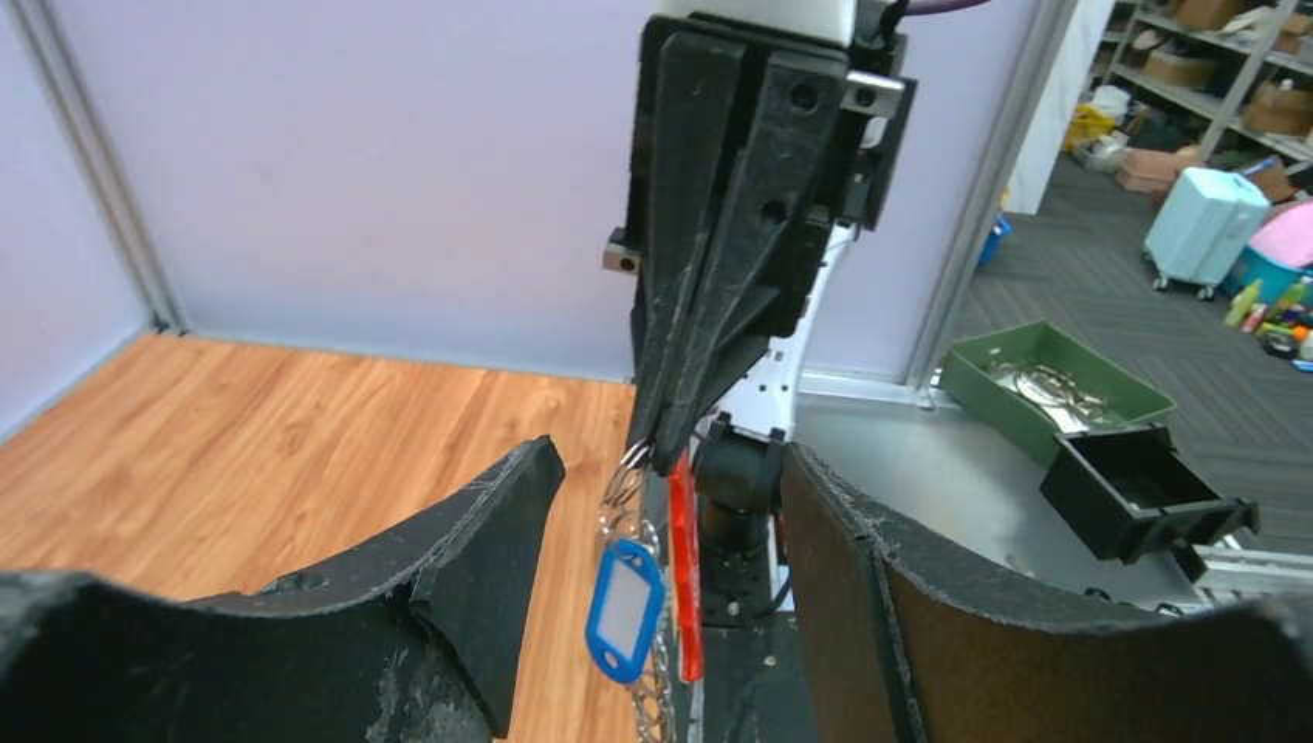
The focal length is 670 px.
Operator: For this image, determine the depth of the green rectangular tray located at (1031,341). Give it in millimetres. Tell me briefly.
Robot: The green rectangular tray located at (1031,341) sits about 932 millimetres away.
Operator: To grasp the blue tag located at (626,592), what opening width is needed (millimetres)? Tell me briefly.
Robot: My estimate is 19 millimetres.
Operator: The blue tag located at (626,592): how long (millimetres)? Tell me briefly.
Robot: I'd say 39 millimetres.
